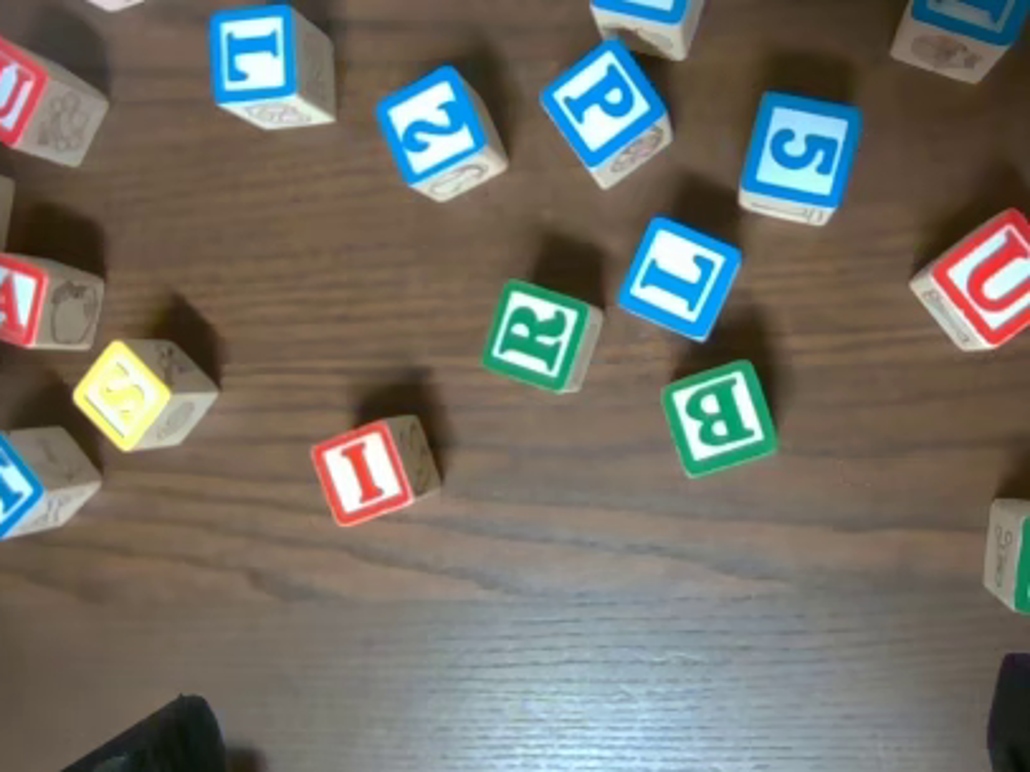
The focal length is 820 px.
Does a 0.06 metres opening suffice to grasp the yellow-topped cube @ x=148, y=393 across its width? Write 1 for yes and 0 for no.
1

